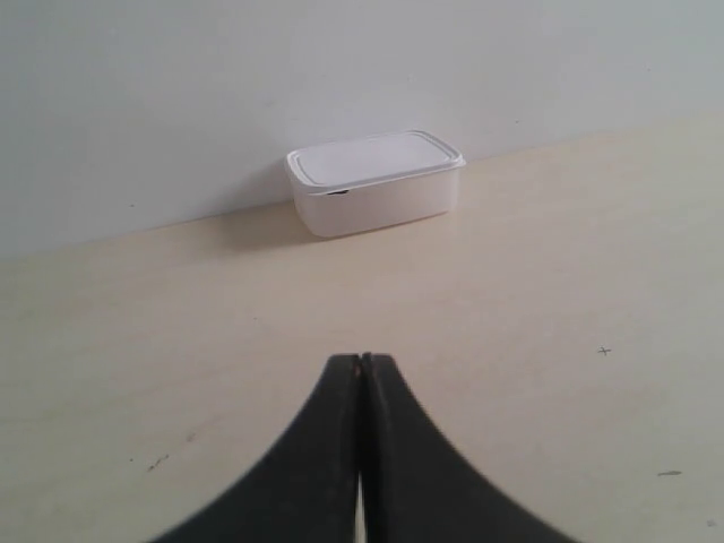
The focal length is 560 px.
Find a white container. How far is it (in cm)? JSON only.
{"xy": [373, 181], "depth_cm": 56.1}
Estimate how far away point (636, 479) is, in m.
0.31
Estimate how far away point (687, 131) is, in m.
0.77
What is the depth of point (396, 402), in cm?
9.4
